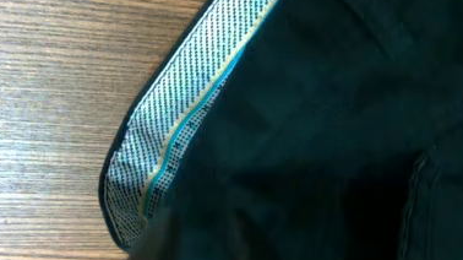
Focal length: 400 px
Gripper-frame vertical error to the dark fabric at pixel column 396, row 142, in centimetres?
Down 2.7 cm
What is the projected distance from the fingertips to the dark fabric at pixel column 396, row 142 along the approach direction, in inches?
3.0 in
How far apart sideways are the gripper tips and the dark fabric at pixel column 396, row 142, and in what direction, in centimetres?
Right 8.4 cm
